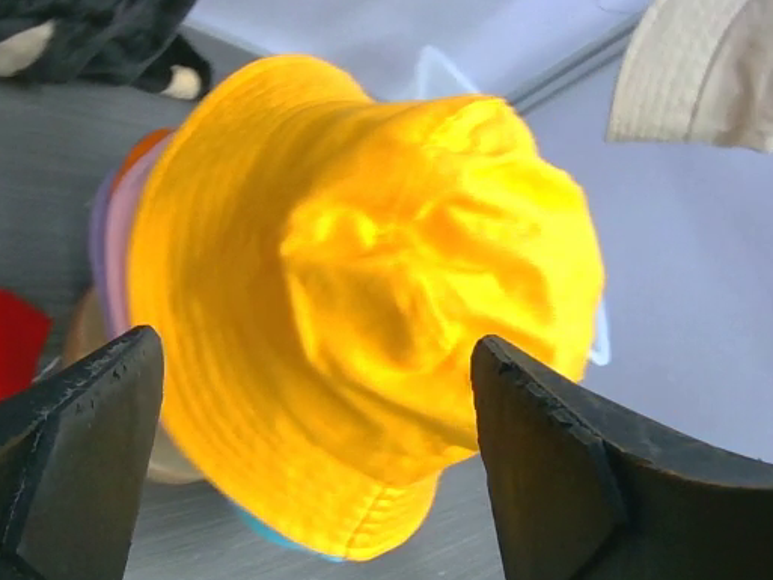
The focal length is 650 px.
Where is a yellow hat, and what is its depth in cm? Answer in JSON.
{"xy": [365, 231], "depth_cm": 23.7}
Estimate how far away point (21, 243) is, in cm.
40.1
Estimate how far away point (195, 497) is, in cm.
41.6
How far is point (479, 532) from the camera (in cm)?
60.7
